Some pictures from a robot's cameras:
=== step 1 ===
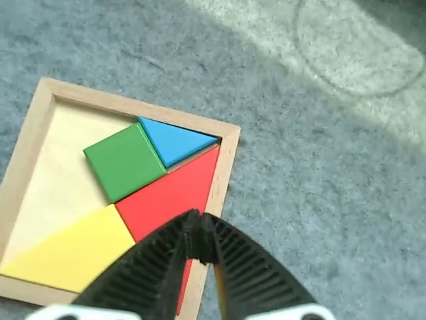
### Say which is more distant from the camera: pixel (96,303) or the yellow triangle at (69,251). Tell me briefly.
Farther: the yellow triangle at (69,251)

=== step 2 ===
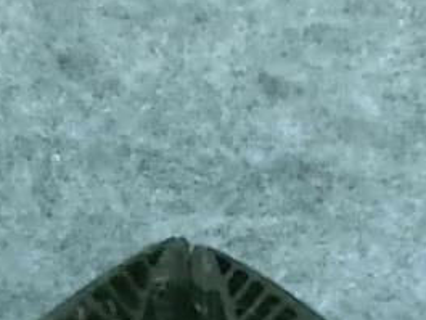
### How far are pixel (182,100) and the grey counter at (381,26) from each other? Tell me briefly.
The distance is about 1.6 inches.

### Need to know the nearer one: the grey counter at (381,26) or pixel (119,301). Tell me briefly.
Pixel (119,301) is nearer the lens.

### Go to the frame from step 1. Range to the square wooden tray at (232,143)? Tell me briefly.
Its depth is about 7.1 inches.

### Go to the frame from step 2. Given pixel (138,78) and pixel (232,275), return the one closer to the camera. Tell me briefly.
It looks like pixel (232,275) is nearer.

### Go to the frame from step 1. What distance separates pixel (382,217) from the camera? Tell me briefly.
Approximately 7.3 inches.

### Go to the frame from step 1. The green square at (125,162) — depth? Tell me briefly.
It's 6.9 inches away.

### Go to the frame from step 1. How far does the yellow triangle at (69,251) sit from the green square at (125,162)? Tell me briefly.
Around 2.1 inches, point to point.

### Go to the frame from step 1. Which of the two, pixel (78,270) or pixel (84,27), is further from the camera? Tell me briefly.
The farther one is pixel (84,27).

